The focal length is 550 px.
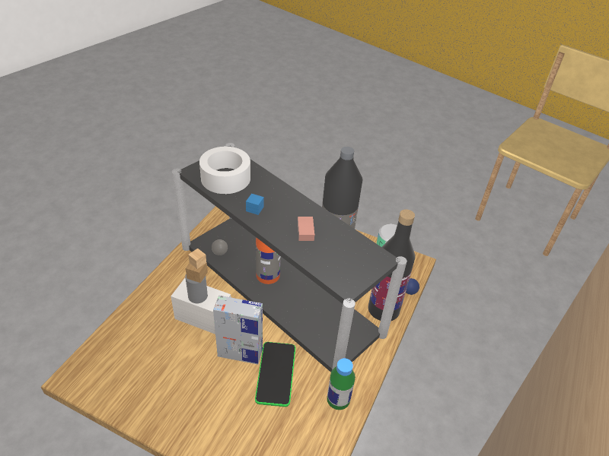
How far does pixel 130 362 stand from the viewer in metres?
1.15

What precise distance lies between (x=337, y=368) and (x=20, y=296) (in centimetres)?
187.6

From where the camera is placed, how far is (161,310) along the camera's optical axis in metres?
1.25

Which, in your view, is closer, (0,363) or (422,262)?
(422,262)

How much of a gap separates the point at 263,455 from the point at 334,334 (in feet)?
1.01

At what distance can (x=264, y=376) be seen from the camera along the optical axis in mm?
1135

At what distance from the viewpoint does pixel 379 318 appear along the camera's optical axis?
1.26m

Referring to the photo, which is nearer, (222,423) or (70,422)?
(222,423)

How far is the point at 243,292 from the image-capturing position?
1287 mm

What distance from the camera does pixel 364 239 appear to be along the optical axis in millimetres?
1106

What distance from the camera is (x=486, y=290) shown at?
8.385 ft

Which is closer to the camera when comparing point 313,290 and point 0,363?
point 313,290

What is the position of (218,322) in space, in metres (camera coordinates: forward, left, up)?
(1.088, 0.172, -0.189)

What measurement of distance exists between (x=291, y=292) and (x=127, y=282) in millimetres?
1412

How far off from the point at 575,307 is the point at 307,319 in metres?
0.63

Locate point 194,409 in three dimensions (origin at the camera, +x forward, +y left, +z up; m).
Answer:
(1.082, 0.218, -0.360)

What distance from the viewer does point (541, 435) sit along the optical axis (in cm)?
114.1
